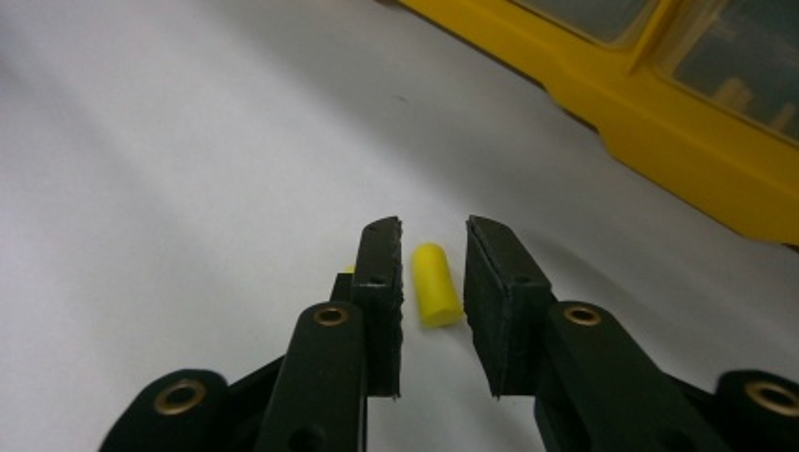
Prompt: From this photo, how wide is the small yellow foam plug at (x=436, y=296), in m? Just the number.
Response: 0.011

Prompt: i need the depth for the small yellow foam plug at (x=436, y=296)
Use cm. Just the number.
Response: 10.8

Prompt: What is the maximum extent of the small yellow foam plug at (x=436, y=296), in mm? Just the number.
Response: 24

